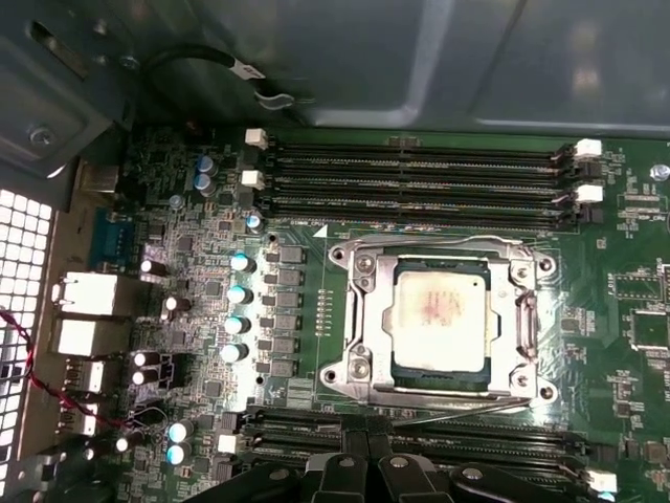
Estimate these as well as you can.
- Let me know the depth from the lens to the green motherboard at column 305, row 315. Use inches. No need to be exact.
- 8 inches
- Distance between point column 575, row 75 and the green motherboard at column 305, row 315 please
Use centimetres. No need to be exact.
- 15 centimetres
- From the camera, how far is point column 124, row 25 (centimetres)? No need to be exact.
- 14 centimetres
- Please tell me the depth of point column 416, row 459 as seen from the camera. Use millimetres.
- 111 millimetres
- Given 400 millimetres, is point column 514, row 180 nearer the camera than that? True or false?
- true
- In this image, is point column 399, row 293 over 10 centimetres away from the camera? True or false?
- true
